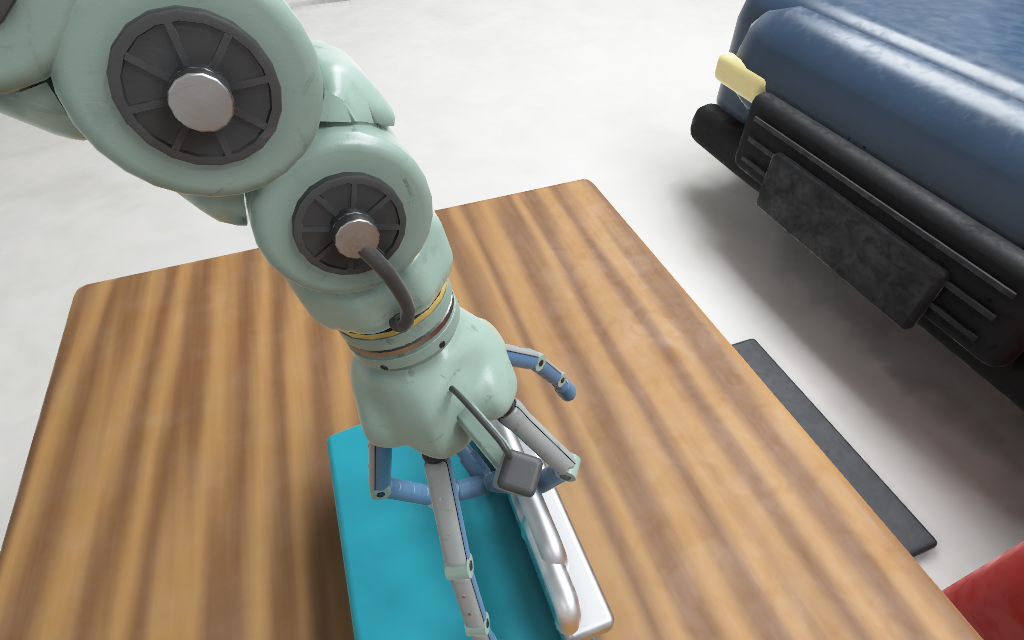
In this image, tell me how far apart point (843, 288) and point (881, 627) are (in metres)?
1.748

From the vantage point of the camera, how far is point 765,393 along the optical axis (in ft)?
2.028

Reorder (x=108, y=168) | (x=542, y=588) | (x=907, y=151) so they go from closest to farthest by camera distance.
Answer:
(x=542, y=588) < (x=907, y=151) < (x=108, y=168)

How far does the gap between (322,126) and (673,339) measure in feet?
1.857

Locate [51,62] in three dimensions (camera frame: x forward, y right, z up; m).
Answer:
(0.136, -0.114, 0.064)

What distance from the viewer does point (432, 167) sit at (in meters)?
2.525

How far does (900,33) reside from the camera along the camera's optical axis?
1524mm

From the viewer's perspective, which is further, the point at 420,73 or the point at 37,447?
the point at 420,73

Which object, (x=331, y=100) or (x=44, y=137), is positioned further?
(x=44, y=137)

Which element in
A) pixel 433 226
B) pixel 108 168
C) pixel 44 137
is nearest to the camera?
pixel 433 226

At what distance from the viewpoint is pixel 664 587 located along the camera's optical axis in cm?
47.6

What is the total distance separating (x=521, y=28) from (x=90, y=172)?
8.913 ft

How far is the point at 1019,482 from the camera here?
4.640ft

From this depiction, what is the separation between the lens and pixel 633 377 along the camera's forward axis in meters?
0.636

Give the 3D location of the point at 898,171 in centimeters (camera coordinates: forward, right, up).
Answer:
(143.7, 101.4, 39.0)

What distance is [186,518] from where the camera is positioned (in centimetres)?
52.4

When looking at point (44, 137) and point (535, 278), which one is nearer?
point (535, 278)

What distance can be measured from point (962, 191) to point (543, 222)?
3.715 ft

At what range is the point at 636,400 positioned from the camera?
0.613 m

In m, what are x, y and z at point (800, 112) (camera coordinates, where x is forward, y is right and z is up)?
(1.675, 0.883, 0.635)

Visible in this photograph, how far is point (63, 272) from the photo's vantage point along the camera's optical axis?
6.693 feet

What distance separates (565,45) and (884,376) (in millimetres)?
2828

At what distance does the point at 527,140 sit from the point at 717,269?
3.896 ft
